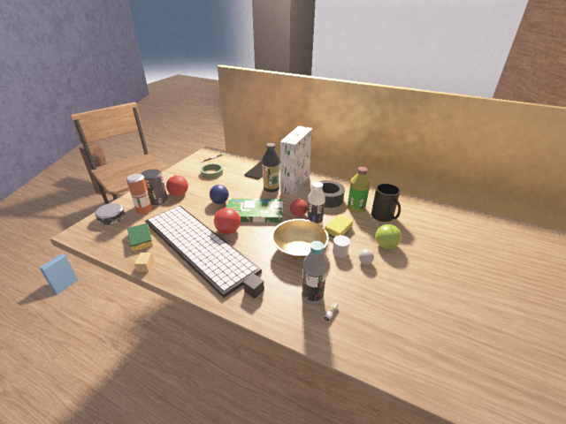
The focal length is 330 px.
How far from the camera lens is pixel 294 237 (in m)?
1.013

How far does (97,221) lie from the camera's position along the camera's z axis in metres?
1.076

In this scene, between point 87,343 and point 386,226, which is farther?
point 87,343

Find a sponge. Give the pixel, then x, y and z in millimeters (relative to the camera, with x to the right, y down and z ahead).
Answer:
(140, 237), at (-430, 76, 984)

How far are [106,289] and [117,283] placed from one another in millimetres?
67

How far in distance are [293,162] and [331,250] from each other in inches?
13.89

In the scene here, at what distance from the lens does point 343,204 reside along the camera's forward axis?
117.7 centimetres

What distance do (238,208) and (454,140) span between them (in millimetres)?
844

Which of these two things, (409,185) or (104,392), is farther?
(104,392)

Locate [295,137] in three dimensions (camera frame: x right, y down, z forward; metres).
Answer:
(0.045, -0.264, 1.156)

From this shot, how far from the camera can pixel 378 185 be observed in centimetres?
108.8

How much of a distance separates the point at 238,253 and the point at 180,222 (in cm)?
24.7

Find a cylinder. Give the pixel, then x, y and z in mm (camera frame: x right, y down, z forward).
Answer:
(340, 246), at (164, 99, 928)

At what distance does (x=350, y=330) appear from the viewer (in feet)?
2.470

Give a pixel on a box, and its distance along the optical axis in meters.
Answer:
[295, 159], 1.149 meters

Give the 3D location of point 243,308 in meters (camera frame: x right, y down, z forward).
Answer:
(-0.097, 0.238, 0.801)

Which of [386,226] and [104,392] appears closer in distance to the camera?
[386,226]

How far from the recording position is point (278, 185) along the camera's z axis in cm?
124.0

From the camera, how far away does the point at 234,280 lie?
854 millimetres

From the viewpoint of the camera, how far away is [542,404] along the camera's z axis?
625mm
